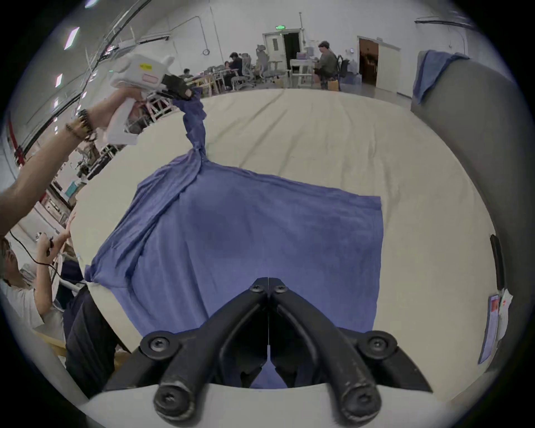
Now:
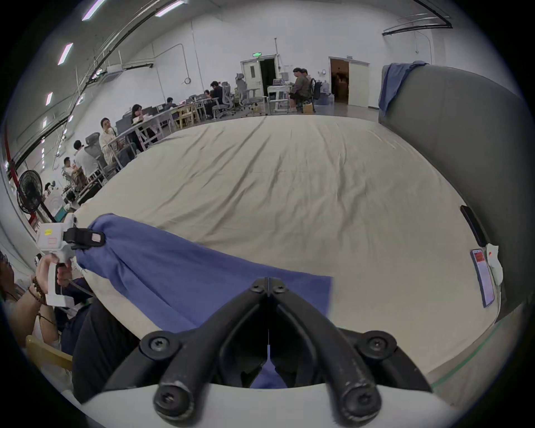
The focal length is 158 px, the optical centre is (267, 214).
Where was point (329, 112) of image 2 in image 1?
[356, 92]
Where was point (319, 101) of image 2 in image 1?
[345, 80]
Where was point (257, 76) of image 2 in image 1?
[281, 49]
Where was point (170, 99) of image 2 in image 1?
[186, 70]
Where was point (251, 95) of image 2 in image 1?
[273, 67]
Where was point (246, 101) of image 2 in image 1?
[267, 73]
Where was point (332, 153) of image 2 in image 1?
[359, 138]
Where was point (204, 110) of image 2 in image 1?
[223, 81]
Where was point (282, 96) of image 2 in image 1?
[307, 70]
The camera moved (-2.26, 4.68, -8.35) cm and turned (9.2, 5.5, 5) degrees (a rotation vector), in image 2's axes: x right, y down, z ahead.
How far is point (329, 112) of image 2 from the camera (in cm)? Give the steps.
In image 1: (356, 92)
Lens distortion: too large to triangulate
Depth by eye ≈ 364.1 cm
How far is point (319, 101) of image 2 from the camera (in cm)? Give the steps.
In image 1: (345, 80)
Lens distortion: too large to triangulate
Depth by eye ≈ 442.1 cm
